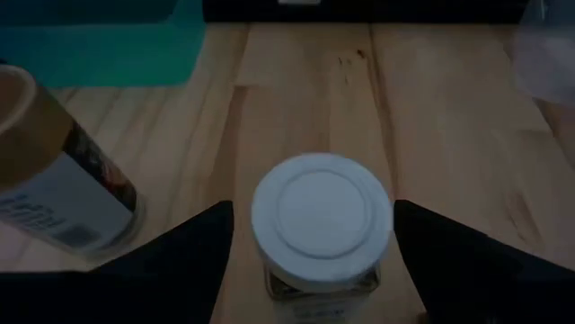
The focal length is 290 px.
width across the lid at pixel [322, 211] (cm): 4
